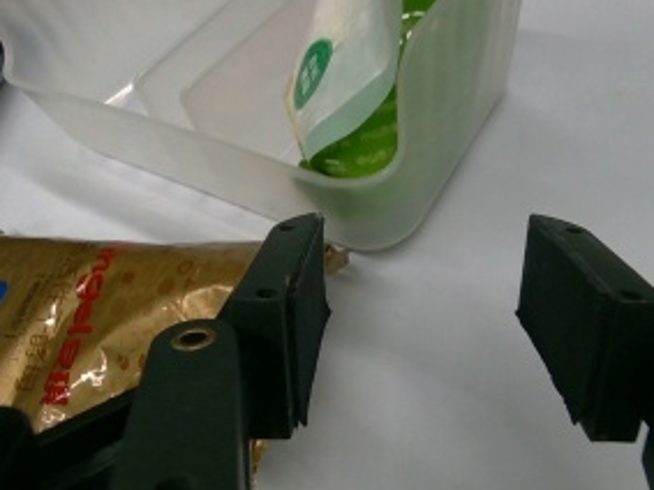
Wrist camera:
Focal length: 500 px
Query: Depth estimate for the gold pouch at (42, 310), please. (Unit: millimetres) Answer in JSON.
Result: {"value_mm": 187}
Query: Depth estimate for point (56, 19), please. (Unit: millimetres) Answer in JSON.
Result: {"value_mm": 275}
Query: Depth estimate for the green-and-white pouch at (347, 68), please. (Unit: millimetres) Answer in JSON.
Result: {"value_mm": 151}
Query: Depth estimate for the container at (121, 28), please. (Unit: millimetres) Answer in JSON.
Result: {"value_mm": 303}
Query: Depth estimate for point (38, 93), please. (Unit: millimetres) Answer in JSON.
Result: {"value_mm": 242}
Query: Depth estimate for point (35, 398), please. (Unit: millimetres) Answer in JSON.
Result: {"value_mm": 173}
